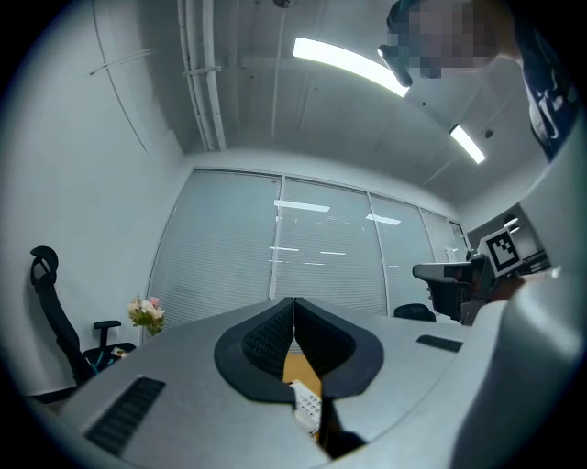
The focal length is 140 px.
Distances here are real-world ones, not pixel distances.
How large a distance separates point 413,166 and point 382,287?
2.814m

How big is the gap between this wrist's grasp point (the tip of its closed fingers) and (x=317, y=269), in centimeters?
109.2

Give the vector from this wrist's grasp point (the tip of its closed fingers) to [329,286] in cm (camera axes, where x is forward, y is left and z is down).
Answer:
(100.0, -30.0, 40.0)

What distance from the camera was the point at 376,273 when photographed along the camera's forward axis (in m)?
1.217

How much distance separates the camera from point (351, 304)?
106.8 cm

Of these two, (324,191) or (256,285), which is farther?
(324,191)

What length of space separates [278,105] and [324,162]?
1162 millimetres

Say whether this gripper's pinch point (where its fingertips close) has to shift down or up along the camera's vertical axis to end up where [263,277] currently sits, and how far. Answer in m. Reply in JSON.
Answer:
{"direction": "down", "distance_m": 0.299}

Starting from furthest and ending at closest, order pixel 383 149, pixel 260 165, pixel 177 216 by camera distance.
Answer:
pixel 383 149, pixel 260 165, pixel 177 216

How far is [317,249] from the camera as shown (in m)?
1.224

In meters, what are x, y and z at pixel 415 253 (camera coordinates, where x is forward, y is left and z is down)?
(1.407, -1.550, 0.258)

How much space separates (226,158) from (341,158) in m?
1.590

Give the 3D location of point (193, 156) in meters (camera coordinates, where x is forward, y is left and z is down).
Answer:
(1.412, 1.287, -0.990)

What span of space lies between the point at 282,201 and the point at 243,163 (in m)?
0.698

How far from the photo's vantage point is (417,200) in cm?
188.2

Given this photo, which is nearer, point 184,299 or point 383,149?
point 184,299

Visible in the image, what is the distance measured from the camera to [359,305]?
107.3cm

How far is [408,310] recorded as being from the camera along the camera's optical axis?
780 millimetres

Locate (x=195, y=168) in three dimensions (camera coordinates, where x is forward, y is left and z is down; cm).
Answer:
(133.8, 114.3, -76.4)

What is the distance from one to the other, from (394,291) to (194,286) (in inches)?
72.46

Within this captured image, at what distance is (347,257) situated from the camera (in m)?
1.235

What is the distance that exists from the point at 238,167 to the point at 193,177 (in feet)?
1.757

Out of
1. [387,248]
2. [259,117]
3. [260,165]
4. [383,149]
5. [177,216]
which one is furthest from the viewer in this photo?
[383,149]

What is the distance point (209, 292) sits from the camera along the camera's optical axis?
934 millimetres

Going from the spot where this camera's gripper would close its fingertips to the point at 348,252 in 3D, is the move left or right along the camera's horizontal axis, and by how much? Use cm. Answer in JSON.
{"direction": "right", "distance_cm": 51.2}

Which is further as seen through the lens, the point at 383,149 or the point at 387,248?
the point at 383,149

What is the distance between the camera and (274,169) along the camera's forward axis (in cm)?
150.0
